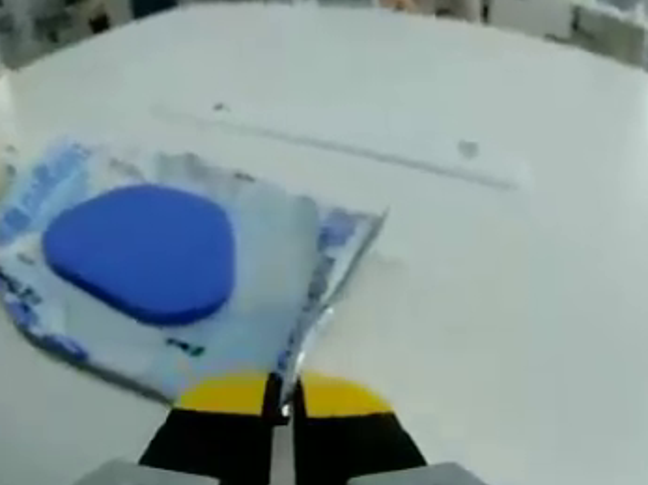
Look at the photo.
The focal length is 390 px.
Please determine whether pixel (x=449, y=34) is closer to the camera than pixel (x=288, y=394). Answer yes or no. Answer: no
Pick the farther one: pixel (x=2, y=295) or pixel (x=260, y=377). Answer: pixel (x=2, y=295)
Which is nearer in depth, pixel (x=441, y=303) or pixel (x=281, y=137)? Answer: pixel (x=441, y=303)
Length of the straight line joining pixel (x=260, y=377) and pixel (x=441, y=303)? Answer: ~8.6 cm
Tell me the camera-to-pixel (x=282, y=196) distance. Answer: ~18.9 cm
